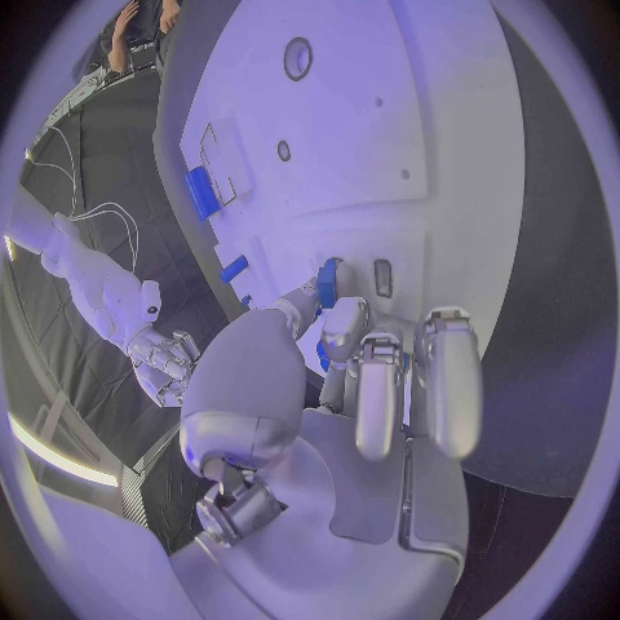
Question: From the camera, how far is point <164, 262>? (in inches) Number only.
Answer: 31.5

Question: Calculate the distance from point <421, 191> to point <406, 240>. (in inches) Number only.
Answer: 1.0

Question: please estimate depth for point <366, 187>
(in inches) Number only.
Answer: 3.4

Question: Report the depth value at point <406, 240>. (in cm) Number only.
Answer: 8.7

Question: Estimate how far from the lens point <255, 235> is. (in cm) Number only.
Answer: 20.1

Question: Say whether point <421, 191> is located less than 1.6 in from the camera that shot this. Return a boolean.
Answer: false

